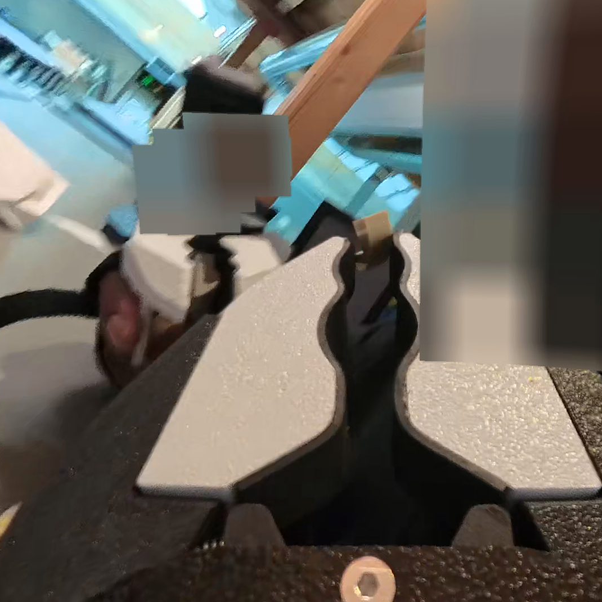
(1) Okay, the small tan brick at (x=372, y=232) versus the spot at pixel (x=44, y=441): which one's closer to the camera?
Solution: The small tan brick at (x=372, y=232)
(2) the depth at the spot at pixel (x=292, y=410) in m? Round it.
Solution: 0.08 metres
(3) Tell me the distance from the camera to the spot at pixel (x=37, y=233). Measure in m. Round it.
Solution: 0.48 metres
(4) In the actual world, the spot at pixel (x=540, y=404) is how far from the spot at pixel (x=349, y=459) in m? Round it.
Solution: 0.33 metres
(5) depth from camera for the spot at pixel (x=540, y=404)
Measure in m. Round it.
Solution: 0.07 metres
